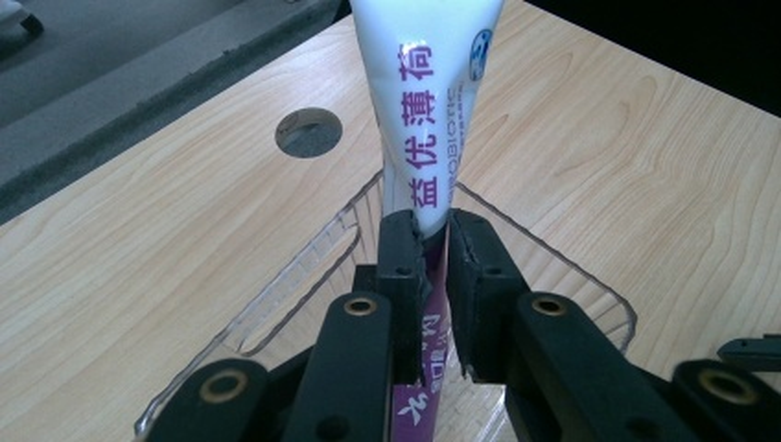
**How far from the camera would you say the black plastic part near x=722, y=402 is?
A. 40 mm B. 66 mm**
B

